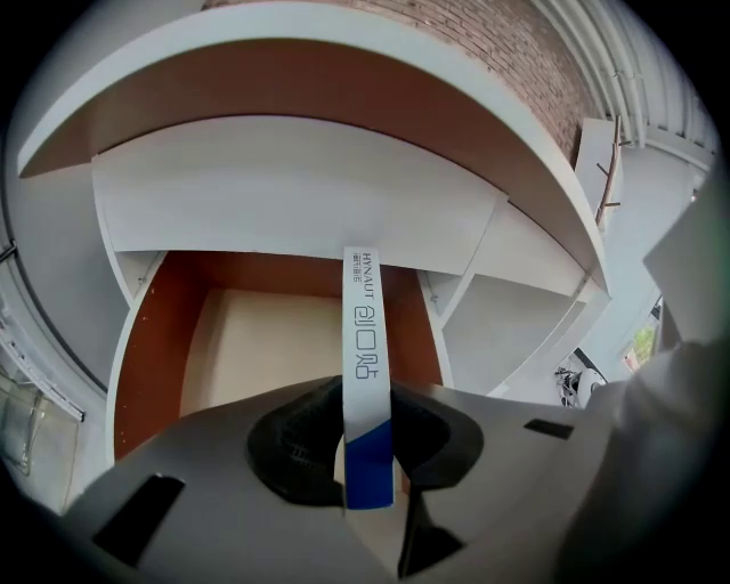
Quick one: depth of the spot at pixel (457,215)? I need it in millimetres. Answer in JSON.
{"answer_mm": 103}
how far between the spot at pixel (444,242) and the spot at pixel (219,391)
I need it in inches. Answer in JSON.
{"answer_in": 11.0}
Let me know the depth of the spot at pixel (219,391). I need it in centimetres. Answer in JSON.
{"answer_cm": 15.4}
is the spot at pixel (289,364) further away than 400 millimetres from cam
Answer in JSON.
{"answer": false}
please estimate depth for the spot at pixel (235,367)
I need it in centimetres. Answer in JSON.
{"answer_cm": 17.3}
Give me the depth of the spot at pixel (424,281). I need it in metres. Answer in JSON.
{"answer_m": 0.189}
